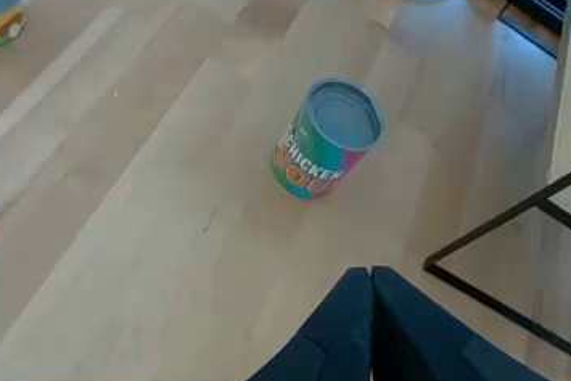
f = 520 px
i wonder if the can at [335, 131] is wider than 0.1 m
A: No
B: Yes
A
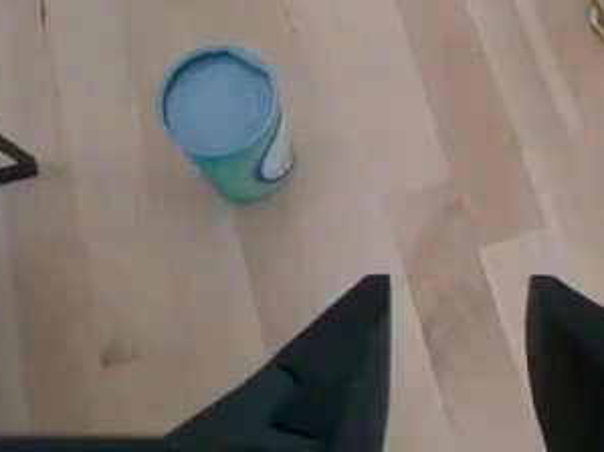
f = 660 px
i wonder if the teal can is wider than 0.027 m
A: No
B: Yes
B
